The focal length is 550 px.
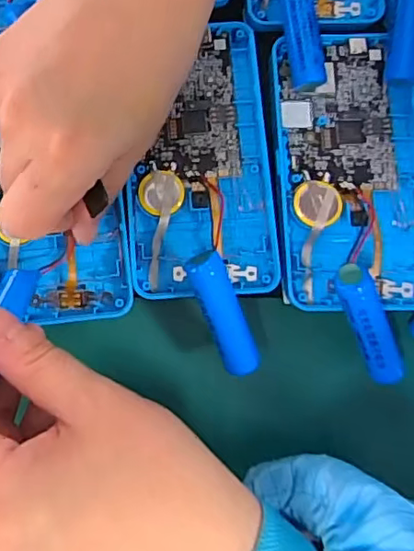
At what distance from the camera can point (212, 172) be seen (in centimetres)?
24.4

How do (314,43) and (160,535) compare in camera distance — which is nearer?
(160,535)

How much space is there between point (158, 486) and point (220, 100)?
0.518 feet

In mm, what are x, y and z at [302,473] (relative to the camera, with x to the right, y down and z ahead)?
(30, 66, 216)

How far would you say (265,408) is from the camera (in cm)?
26.4

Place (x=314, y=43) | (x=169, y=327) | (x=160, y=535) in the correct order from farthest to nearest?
(x=169, y=327)
(x=314, y=43)
(x=160, y=535)

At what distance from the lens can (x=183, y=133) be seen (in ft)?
0.794

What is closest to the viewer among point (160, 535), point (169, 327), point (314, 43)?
point (160, 535)

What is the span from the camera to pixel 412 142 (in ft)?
0.834

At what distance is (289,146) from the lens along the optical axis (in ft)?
0.811

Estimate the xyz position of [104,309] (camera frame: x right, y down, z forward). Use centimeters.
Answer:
(-4.5, 1.3, 23.8)

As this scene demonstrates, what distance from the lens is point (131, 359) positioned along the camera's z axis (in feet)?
0.864

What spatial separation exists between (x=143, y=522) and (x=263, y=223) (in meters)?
0.129

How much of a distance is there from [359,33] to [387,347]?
135mm

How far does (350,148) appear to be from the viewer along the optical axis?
25.1 cm

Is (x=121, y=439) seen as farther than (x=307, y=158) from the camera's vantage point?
No

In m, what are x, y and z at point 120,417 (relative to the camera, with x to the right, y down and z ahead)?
(-0.028, 0.042, 0.180)

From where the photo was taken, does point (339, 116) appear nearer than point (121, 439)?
No

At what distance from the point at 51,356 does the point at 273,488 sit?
9.3 centimetres

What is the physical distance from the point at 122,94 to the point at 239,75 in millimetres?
94

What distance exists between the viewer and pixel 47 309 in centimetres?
23.7

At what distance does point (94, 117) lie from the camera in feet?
0.547

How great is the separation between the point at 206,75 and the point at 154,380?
141 millimetres
